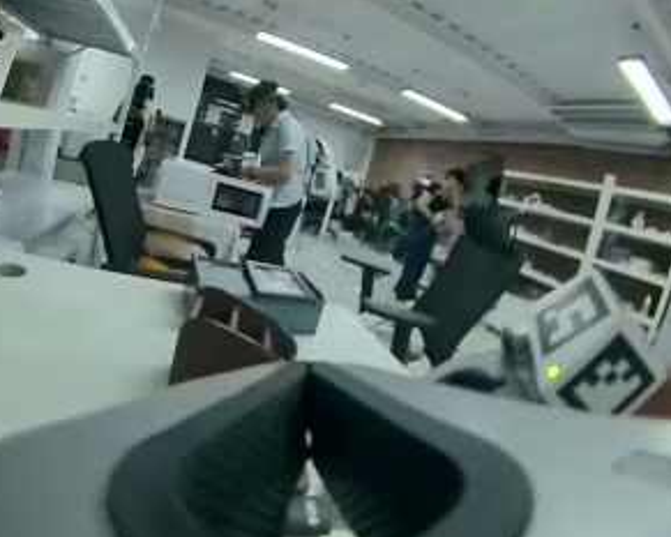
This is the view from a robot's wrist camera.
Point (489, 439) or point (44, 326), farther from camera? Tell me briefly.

Point (44, 326), by depth.

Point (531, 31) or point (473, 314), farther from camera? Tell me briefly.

Point (531, 31), by depth.

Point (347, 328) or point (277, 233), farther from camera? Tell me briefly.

Point (277, 233), by depth.

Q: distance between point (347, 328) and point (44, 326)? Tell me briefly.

Looks like 568 mm.

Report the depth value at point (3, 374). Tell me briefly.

Around 293 mm.

